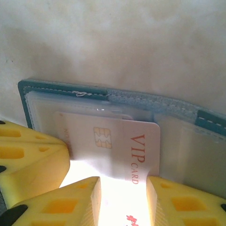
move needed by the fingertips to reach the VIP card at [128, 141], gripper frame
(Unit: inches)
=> 0.1 right / 0.9 up / 0.2 forward
